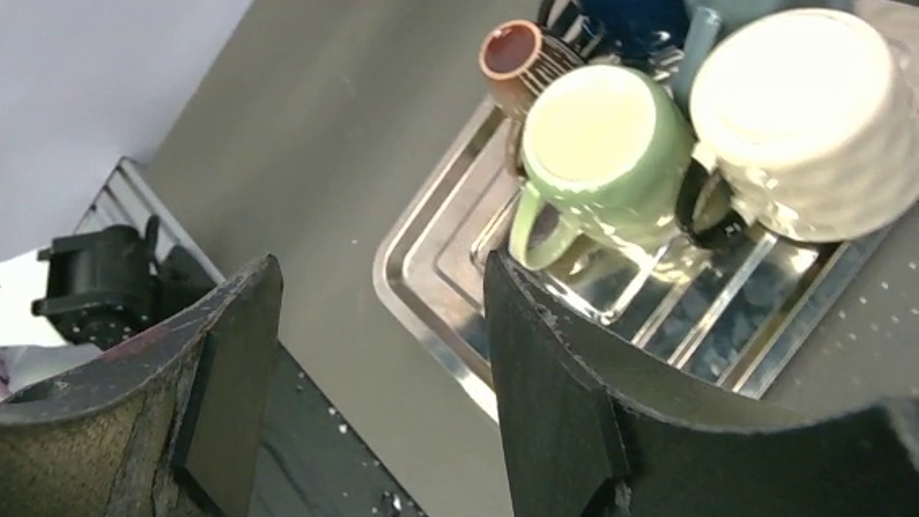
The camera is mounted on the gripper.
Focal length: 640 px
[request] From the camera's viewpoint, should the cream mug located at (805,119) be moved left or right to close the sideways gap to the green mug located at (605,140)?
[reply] left
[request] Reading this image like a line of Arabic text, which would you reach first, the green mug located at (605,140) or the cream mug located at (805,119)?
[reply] the cream mug
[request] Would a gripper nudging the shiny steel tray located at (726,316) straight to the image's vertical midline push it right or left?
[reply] left
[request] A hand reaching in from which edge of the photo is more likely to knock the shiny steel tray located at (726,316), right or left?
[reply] right
